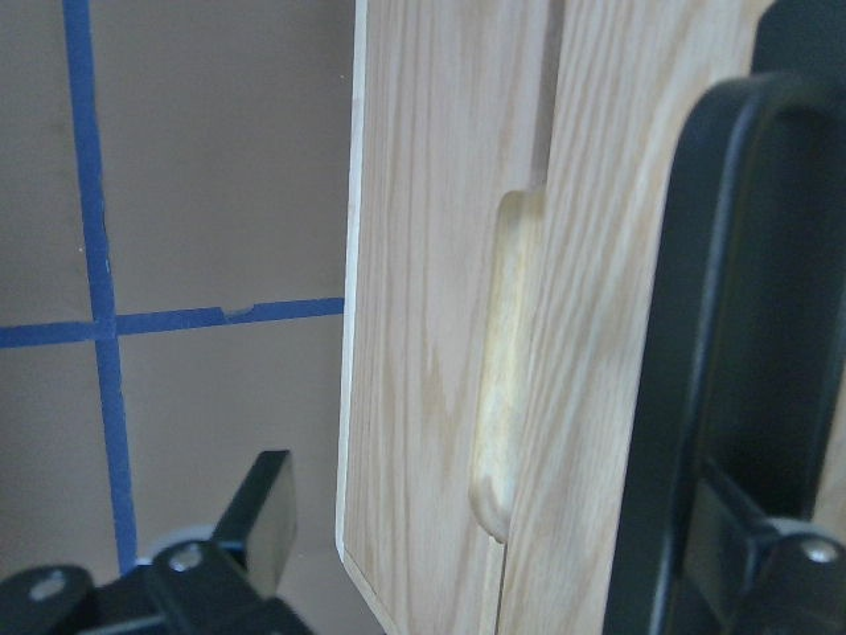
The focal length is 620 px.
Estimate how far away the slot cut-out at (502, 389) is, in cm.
22.8
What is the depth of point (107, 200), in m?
0.29
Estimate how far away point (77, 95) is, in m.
0.27
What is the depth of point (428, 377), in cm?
26.6
